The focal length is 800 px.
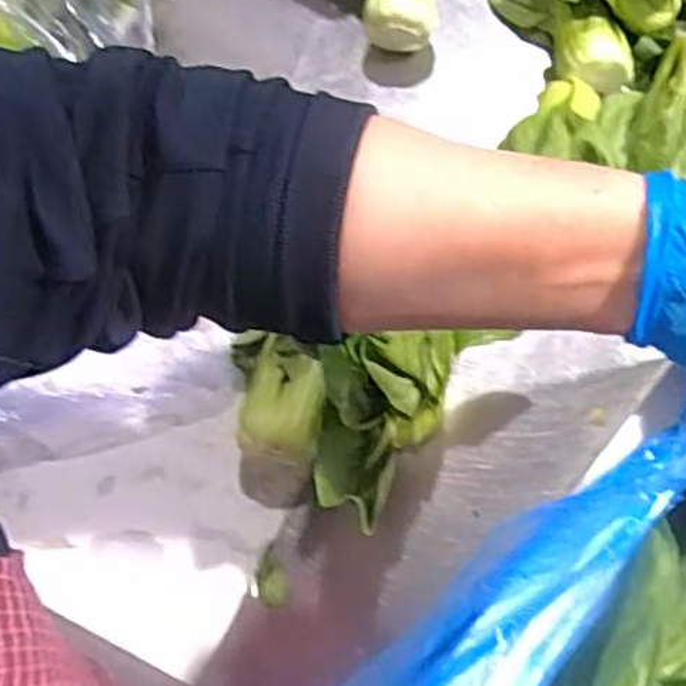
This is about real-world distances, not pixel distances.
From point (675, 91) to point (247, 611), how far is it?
0.50 metres

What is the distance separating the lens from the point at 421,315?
0.31m

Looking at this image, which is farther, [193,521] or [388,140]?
[193,521]

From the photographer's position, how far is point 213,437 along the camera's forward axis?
2.035 feet

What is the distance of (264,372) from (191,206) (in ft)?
1.03

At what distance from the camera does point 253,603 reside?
1.899 feet

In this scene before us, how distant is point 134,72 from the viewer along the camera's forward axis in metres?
0.30

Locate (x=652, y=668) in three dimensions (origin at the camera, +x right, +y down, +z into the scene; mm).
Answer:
(124, 129, 305)

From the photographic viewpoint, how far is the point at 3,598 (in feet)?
0.93

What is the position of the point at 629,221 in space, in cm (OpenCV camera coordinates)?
(10.5, -4.5, 27.7)

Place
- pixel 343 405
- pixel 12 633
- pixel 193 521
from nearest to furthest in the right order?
pixel 12 633 < pixel 343 405 < pixel 193 521

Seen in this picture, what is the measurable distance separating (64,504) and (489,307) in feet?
1.40

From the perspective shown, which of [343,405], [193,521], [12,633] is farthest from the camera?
[193,521]

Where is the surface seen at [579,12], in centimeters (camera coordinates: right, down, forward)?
(19.7, -27.5, 62.6)

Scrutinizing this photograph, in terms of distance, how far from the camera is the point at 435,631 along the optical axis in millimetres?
324

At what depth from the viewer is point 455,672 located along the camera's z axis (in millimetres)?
303

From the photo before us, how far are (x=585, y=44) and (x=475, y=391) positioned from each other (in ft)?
0.98

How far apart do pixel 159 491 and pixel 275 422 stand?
0.376 ft

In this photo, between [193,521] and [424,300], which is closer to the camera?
[424,300]

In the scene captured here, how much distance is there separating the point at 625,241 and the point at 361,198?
0.10 meters

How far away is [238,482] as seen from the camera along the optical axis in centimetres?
60.6

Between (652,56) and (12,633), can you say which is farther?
(652,56)

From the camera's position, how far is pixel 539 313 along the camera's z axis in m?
0.30
